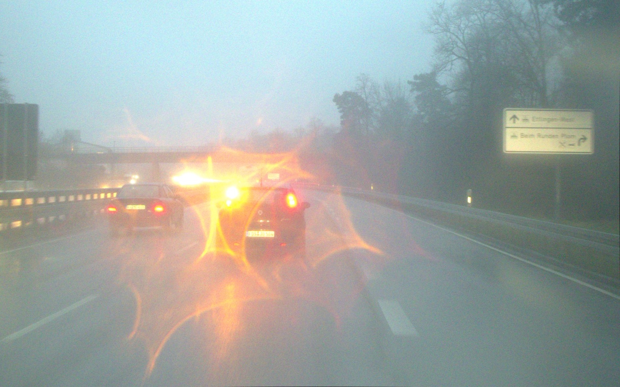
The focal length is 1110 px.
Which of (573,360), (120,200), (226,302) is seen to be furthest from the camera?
(573,360)

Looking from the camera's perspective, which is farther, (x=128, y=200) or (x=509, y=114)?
(x=509, y=114)

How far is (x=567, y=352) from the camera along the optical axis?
1676 inches

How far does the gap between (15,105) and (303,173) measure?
12.5m

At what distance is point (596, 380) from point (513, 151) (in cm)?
927

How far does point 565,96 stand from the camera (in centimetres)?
4282

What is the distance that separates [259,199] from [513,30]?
85.2 ft

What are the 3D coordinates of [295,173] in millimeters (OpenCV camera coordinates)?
(-212, -281, 19074)

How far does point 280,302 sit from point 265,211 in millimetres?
1584

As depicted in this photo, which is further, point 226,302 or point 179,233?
point 179,233

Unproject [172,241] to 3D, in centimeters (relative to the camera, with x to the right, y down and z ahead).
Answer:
(-344, 132, 2820)

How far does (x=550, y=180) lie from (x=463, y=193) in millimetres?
3382

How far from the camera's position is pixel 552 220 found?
42948mm

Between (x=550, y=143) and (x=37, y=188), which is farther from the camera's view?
(x=550, y=143)

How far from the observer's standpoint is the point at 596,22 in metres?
42.4

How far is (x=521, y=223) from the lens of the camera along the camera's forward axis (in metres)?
43.0

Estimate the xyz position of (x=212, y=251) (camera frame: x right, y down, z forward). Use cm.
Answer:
(-165, 106, 1902)

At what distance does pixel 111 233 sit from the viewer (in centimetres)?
2809

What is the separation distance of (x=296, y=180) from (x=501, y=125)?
83.2 feet

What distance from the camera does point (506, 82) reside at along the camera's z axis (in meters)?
43.0

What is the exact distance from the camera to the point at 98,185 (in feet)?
92.1

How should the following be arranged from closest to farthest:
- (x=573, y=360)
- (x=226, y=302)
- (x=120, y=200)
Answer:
(x=226, y=302)
(x=120, y=200)
(x=573, y=360)

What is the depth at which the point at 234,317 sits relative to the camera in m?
19.0
